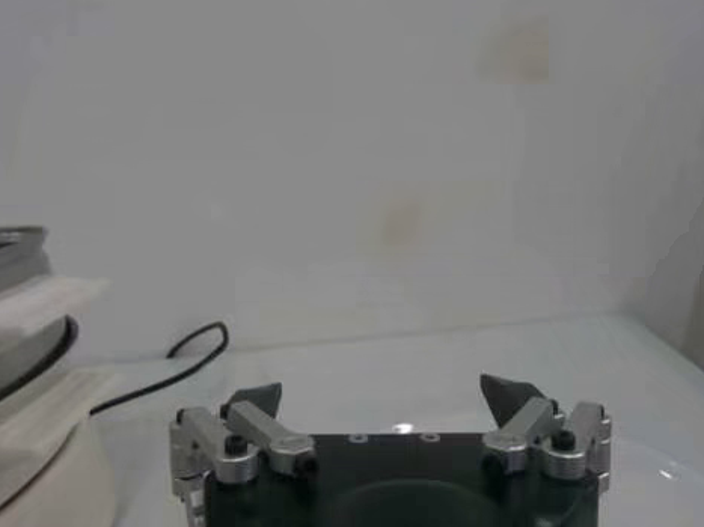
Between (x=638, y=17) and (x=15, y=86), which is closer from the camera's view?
(x=638, y=17)

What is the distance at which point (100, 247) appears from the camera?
0.62 meters

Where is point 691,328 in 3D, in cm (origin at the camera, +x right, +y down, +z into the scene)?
(42.6, 8.2, 61.0)

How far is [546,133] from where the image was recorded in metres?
0.55

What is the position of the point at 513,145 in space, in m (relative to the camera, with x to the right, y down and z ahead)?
(0.181, -0.133, 0.557)

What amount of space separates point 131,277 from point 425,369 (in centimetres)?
37.9

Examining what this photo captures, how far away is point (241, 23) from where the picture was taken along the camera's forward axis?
534 millimetres

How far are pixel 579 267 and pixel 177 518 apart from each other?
0.50 metres

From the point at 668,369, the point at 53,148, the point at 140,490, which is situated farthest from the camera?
the point at 53,148

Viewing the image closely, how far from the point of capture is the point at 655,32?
518 mm

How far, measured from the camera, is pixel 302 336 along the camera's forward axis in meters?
0.64

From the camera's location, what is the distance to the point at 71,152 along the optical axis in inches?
23.40

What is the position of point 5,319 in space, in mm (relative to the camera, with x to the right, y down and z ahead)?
(-165, 27, 236)

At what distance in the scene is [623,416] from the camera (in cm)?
41.5

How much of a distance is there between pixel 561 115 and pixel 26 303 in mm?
526

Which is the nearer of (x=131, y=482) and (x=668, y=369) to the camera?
(x=131, y=482)

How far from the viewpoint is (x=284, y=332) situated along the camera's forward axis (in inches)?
24.96

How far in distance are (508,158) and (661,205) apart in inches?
7.43

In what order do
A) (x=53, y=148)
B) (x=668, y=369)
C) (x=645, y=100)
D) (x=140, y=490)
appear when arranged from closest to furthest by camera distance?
(x=140, y=490) < (x=668, y=369) < (x=645, y=100) < (x=53, y=148)

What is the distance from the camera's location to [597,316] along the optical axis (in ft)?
1.98

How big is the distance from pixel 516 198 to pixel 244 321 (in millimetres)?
364

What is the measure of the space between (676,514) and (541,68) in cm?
43.4

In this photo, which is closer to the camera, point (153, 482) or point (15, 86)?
point (153, 482)
